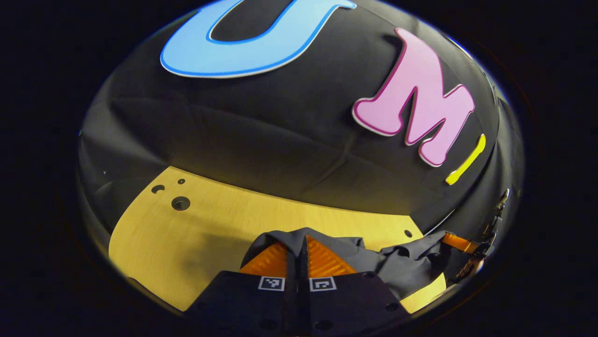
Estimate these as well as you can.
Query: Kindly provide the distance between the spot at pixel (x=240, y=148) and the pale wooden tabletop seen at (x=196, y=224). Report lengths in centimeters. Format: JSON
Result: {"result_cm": 23.2}
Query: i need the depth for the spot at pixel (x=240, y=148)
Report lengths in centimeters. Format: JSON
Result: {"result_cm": 28.1}
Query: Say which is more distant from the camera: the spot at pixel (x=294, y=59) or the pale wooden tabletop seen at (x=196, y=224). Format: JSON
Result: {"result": "pale wooden tabletop seen at (x=196, y=224)"}
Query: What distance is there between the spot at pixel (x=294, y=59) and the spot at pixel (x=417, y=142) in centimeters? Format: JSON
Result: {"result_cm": 31.6}
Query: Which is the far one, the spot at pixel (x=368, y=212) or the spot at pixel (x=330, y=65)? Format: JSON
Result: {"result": "spot at pixel (x=368, y=212)"}
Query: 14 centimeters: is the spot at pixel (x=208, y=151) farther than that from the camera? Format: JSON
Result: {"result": true}
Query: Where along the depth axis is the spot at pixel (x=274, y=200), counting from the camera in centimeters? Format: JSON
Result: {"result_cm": 43.6}
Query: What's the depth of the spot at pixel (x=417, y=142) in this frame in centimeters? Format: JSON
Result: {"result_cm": 25.7}
